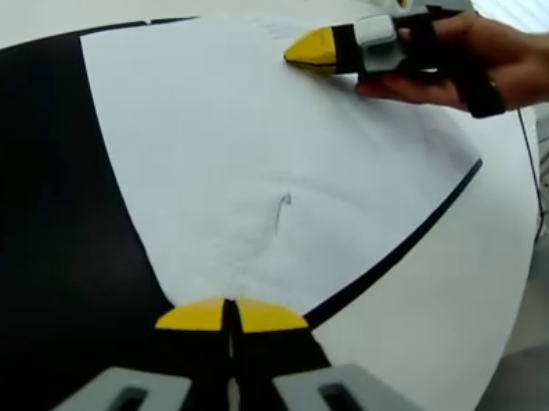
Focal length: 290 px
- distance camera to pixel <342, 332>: 14.1 centimetres
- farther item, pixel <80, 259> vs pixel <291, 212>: pixel <291, 212>
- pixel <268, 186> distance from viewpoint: 16.9 centimetres
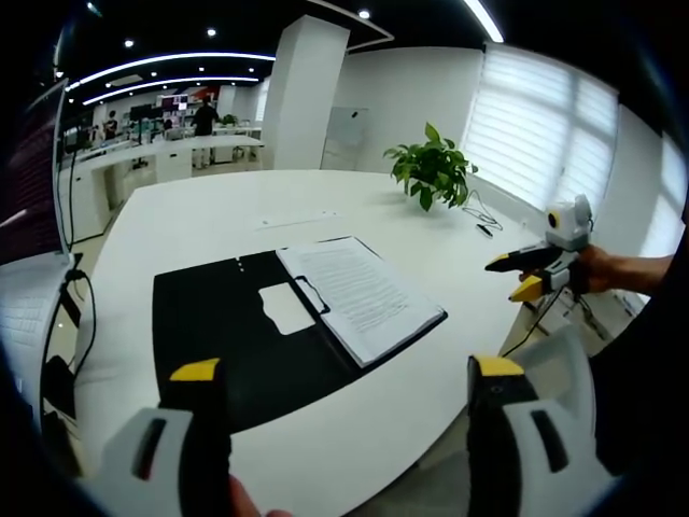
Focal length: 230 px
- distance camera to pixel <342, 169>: 353.4 centimetres
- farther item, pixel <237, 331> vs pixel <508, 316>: pixel <508, 316>
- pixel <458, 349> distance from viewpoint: 33.8 centimetres
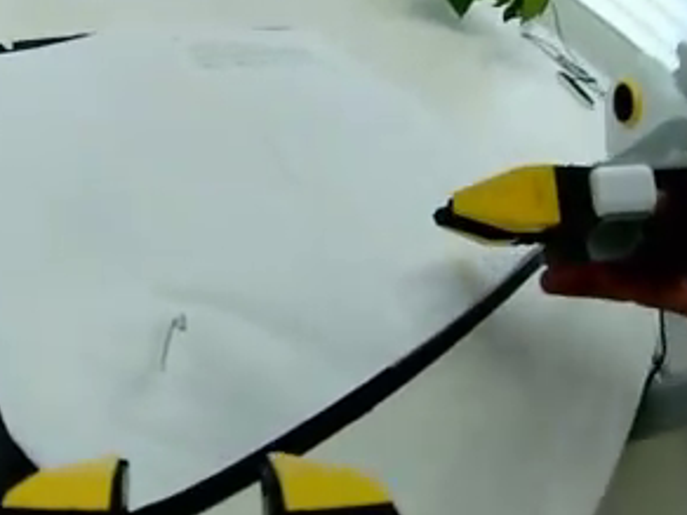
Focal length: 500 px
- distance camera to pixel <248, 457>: 17.1 centimetres
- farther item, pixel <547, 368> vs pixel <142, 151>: pixel <547, 368>
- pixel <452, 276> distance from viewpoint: 27.8 centimetres
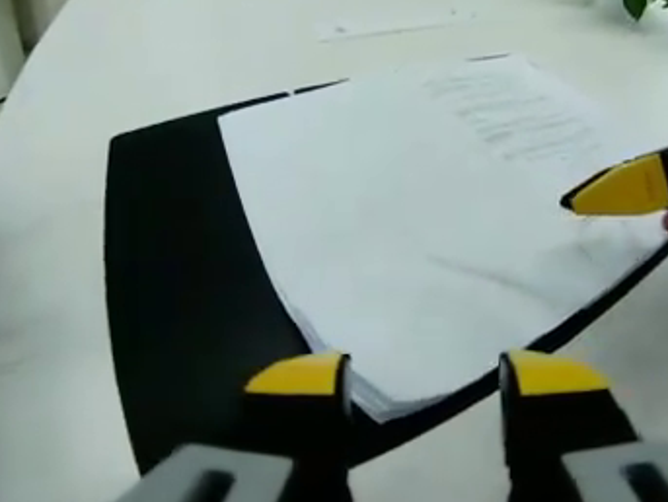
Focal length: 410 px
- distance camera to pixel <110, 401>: 19.9 centimetres
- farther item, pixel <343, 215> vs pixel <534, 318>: pixel <343, 215>
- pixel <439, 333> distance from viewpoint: 21.8 centimetres
